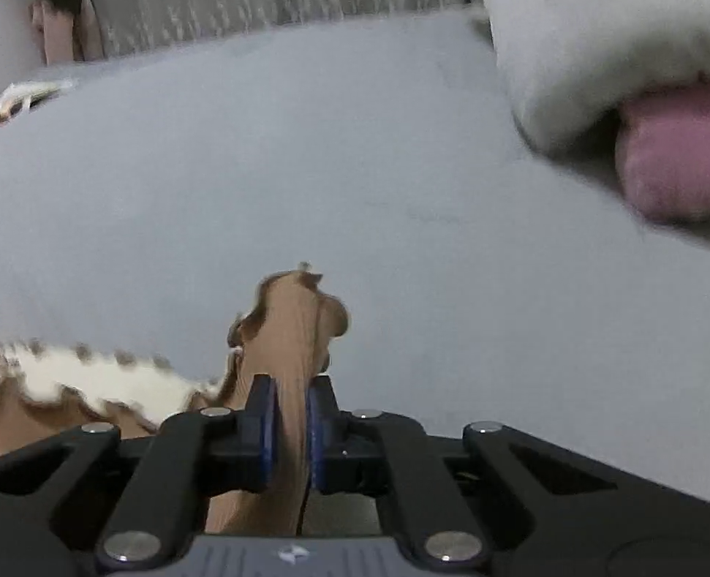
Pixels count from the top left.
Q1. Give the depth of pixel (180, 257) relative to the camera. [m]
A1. 0.356

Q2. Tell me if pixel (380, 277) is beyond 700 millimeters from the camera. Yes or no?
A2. no

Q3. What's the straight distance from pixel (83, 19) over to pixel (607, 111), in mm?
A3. 2527

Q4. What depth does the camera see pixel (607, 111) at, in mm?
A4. 372

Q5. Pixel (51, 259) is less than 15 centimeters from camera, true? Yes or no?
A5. no

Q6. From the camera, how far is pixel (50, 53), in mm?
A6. 2064

